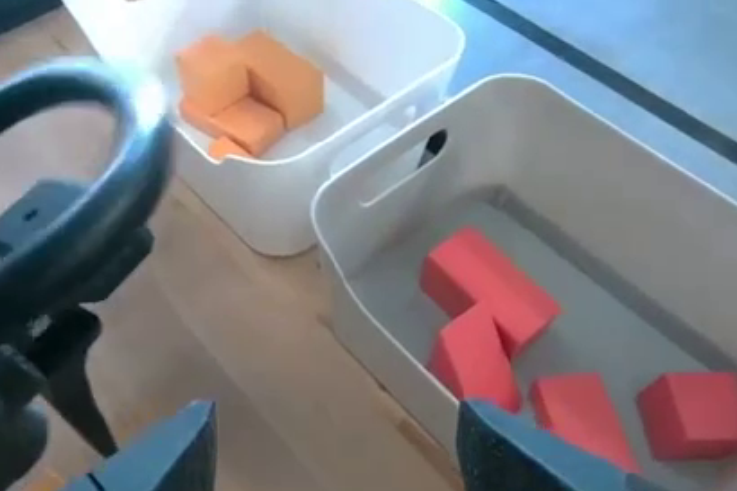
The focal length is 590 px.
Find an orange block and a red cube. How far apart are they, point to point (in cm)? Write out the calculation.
Orange block: at (286, 80), depth: about 35.2 cm
Red cube: at (470, 276), depth: about 27.8 cm
Difference in the image plane: about 15.2 cm
Depth difference = 35.2 - 27.8 = 7.4 cm
Total distance = sqrt(difference in the image plane^2 + depth difference^2) = sqrt(15.2^2 + 7.4^2) = 16.9 cm
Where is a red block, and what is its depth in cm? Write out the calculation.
Position in the image: (698, 418)
Edges: (695, 373), (699, 458)
Span in pixels = sqrt((699 - 695)^2 + (458 - 373)^2) = 85 px
Real span: about 3.6 cm
Depth = focal length * real span / span in pixels = 590 * 3.6 / 85 = 25.0 cm
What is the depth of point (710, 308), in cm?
26.5
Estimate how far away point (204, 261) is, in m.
0.33
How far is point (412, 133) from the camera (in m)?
0.26
